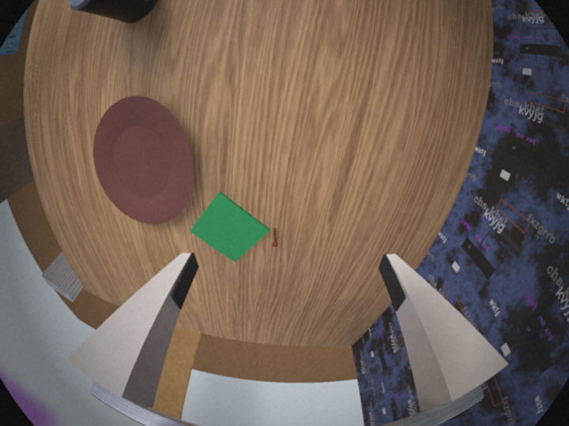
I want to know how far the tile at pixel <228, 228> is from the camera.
Its depth is about 0.300 metres.
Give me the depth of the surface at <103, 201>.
0.282 metres or so.
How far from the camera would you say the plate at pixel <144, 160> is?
It's about 0.243 metres away.
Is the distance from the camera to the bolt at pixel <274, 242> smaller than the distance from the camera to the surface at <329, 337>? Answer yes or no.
Yes.
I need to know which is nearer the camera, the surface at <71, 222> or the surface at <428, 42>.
The surface at <428, 42> is nearer the lens.
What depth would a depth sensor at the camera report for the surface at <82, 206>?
Approximately 0.287 metres.
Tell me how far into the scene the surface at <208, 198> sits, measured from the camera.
0.280 metres or so.
